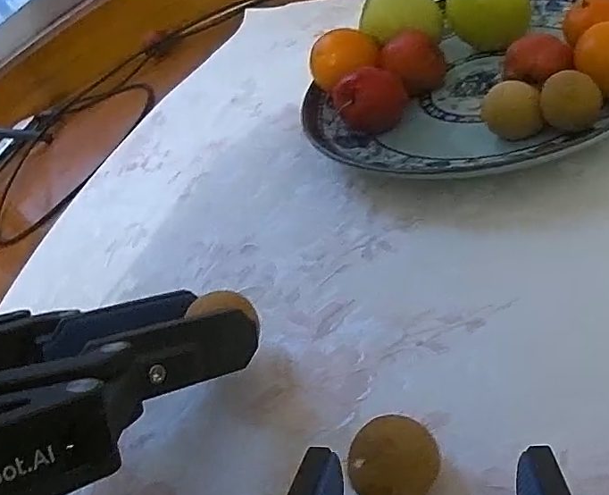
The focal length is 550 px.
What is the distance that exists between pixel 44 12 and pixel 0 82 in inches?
4.61

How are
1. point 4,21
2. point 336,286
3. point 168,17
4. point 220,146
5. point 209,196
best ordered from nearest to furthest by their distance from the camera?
point 336,286 → point 209,196 → point 220,146 → point 168,17 → point 4,21

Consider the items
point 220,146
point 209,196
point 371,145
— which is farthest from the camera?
point 220,146

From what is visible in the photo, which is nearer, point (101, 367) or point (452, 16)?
point (101, 367)

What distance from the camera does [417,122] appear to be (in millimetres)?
245

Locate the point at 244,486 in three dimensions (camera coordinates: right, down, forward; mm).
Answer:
(-21, 73, 160)

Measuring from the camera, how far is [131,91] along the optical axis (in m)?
0.530

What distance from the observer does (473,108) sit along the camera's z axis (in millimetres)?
236

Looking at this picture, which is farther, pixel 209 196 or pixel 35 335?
pixel 209 196

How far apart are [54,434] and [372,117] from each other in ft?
0.607

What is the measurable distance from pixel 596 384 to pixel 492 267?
0.056 metres

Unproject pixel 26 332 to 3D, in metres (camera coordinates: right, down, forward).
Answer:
(-0.093, 0.024, 0.164)

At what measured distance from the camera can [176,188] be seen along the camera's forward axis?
30.8cm

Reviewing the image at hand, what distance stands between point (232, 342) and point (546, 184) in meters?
0.126

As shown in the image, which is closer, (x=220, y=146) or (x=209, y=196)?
(x=209, y=196)

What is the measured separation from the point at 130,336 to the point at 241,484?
2.35 inches

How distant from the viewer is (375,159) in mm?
229

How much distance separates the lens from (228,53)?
17.59 inches

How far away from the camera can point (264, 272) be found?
0.224 m

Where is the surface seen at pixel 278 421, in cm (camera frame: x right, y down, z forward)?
(-1.0, 5.5, 17.1)

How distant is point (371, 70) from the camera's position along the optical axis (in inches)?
9.33

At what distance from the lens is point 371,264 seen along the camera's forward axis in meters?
0.201

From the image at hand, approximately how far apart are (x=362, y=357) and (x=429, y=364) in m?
0.023
